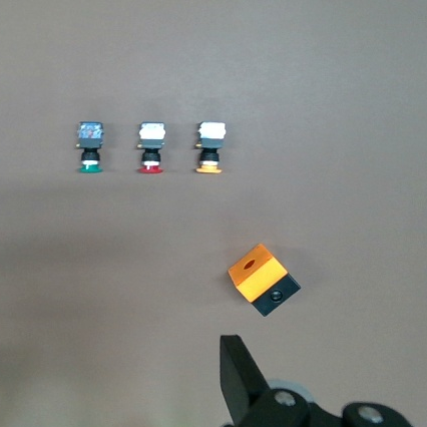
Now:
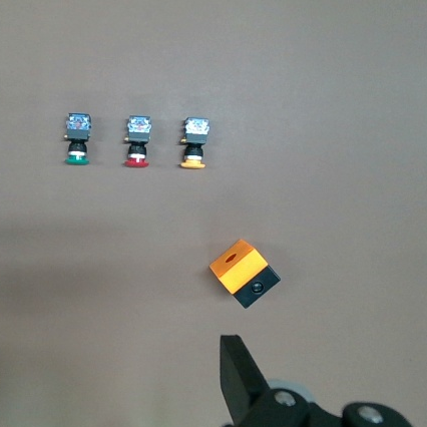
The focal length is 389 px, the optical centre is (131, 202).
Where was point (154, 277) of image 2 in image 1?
[172, 282]
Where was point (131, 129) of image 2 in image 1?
[144, 136]
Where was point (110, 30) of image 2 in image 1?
[119, 32]
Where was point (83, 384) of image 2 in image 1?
[105, 384]
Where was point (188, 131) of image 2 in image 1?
[203, 136]
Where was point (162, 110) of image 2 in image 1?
[176, 114]
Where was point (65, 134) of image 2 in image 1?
[77, 143]
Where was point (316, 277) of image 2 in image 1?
[339, 280]
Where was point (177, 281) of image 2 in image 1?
[196, 285]
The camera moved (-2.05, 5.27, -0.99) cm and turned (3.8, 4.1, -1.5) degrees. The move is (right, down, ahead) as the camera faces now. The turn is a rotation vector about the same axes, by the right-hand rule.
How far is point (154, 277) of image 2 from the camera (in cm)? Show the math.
Same point in image 1: (172, 282)
Lens distortion: small
Corrected for the turn = (172, 282) rotated by (-3.8, -4.1, 1.5) degrees = (142, 310)
Parallax in y = 310 - 277 = 33 px
Pixels from centre = 310 - 202 = 108 px
Depth = (focal length × move down - pixels from centre × move ahead) / parallax = (389 × 5.27 - 108 × (-0.99)) / 33 = (2050.03 - (-106.92)) / 33 = 2156.95 / 33 = 65.4 cm
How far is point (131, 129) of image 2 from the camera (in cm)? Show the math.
Same point in image 1: (144, 136)
Lens distortion: small
Corrected for the turn = (144, 136) rotated by (-3.8, -4.1, 1.5) degrees = (118, 162)
Parallax in y = 162 - 129 = 33 px
Pixels from centre = 162 - 202 = -40 px
Depth = (focal length × move down - pixels from centre × move ahead) / parallax = (389 × 5.27 - (-40) × (-0.99)) / 33 = (2050.03 - 39.6) / 33 = 2010.43 / 33 = 60.9 cm
